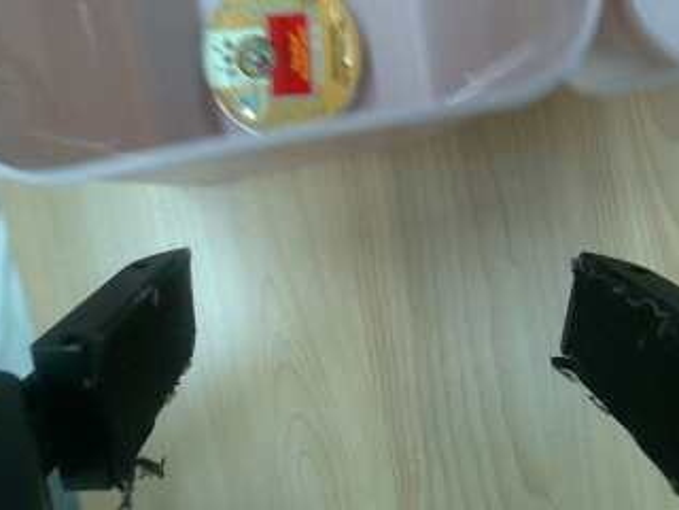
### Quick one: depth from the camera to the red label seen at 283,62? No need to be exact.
21 cm.

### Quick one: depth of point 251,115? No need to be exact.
21 cm.

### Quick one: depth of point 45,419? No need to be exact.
6 cm.

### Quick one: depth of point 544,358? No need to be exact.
25 cm.

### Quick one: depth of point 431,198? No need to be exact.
24 cm.

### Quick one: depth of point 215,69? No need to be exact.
21 cm.

